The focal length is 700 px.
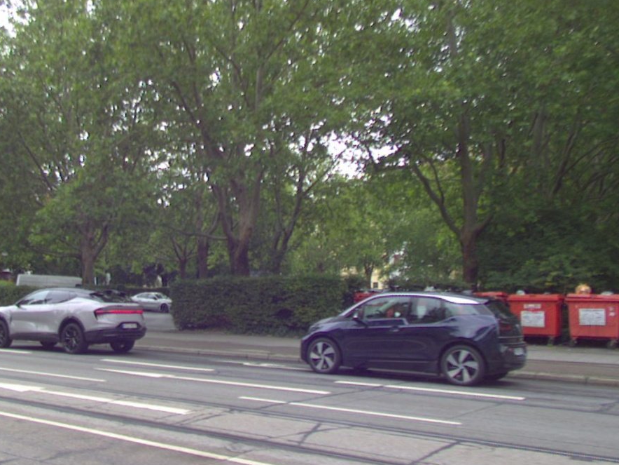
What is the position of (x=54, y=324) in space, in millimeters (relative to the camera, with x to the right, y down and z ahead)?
(-6380, 2217, 16702)

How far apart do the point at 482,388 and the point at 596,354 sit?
6.65 metres

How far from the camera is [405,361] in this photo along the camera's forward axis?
42.4ft

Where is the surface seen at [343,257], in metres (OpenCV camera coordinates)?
(3.16, 2.45, 72.36)

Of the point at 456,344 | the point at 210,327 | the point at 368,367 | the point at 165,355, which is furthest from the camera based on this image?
the point at 210,327

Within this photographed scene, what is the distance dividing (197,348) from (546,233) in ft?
42.8

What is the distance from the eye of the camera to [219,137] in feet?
70.7

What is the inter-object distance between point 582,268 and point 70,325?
13321 millimetres

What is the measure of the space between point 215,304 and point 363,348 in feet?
34.7

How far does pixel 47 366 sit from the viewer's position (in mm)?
13211

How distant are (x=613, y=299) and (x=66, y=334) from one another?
43.5ft

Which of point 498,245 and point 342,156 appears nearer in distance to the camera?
point 498,245

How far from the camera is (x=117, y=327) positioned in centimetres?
1605

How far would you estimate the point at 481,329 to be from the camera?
12.2 metres

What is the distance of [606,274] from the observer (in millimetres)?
22147

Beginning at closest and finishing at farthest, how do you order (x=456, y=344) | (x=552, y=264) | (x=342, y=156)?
(x=456, y=344) < (x=552, y=264) < (x=342, y=156)

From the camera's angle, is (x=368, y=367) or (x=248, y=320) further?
(x=248, y=320)

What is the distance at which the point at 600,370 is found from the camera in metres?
14.4

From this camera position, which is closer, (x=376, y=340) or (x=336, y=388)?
(x=336, y=388)

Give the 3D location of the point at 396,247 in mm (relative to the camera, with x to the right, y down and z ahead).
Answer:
(9340, 1737, 82340)

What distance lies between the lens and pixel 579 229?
23.7 meters

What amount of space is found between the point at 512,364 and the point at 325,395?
364 cm

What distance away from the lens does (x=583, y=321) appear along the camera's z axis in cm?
1889
